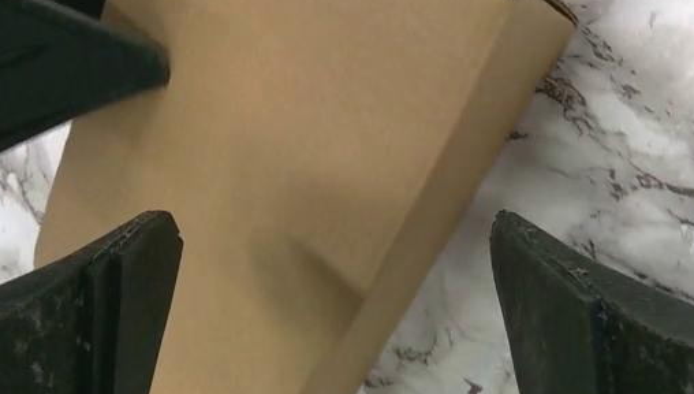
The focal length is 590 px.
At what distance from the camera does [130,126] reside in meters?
0.204

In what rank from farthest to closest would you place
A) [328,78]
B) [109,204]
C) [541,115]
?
[109,204] > [541,115] > [328,78]

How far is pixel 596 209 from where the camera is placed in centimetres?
17.5

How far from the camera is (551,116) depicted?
0.593 feet

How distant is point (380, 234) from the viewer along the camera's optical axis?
0.514ft

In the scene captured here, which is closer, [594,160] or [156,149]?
[594,160]

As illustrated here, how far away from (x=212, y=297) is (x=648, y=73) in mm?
145

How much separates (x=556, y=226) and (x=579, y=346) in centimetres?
9.6

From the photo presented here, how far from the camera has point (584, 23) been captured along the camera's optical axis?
17.4 cm

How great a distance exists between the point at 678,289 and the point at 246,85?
134 millimetres

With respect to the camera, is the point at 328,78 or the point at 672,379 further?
the point at 328,78

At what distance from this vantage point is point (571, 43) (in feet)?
0.577

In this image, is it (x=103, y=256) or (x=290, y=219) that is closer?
(x=103, y=256)

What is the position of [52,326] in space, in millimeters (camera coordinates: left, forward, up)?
(44, 90, -19)

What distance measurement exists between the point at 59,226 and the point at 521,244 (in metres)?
0.182

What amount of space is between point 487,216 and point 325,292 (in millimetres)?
62

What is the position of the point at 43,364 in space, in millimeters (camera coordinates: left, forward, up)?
(44, 88, -24)

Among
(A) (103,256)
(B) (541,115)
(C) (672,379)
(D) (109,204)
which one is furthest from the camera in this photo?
(D) (109,204)

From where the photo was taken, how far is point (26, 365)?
8.3cm

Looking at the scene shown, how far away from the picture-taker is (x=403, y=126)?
0.149 m

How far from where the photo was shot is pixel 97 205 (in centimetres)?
21.6

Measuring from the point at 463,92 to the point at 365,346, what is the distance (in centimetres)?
9.1

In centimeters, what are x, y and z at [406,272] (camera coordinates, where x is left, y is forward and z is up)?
(-1.8, 18.1, -2.3)
